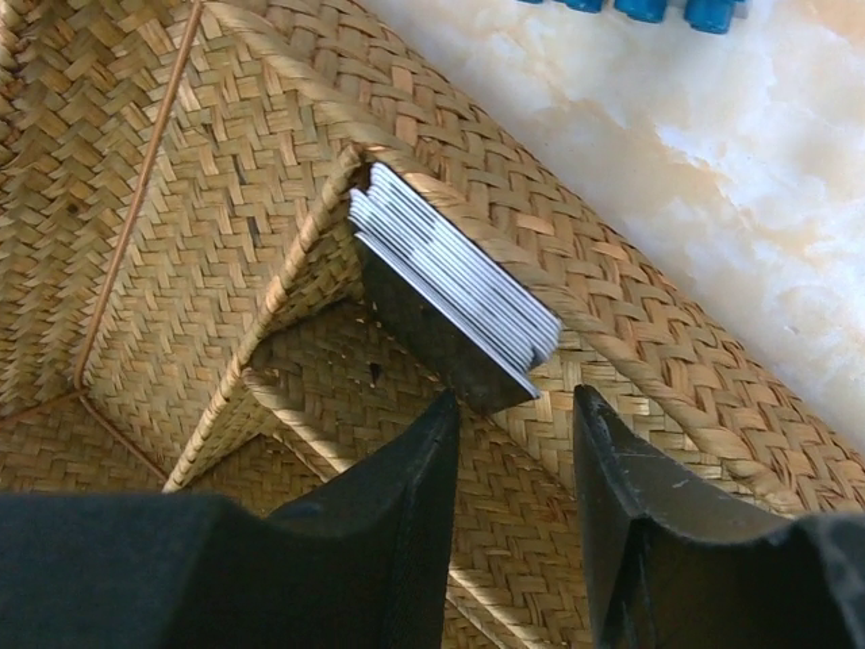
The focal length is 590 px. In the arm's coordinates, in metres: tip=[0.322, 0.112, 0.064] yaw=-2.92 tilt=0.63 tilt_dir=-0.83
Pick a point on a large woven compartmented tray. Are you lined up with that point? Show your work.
Large woven compartmented tray: at (161, 354)
Where the gripper would land if lowered vertically: (568, 339)
Offset right in the picture ≈ -0.195 m
Offset up in the picture ≈ -0.035 m
Picture right, in the arm's axes = (cos(yaw), sin(yaw)) = (cos(-2.92), sin(-2.92)) = (-0.976, -0.220)
Picture up, in the arm's axes = (-sin(yaw), cos(yaw)) = (0.220, -0.976)
Move = offset right × picture right + offset up × picture up = -0.195 × (-0.976, -0.220) + (-0.035) × (0.220, -0.976) = (0.183, 0.077) m
Goal = tip + move = (0.322, 0.112) + (0.183, 0.077) = (0.505, 0.189) m
Length of the move = √(0.183² + 0.077²) = 0.199 m
Lined up (within 0.02 m)? 0.199 ≥ 0.02, so no
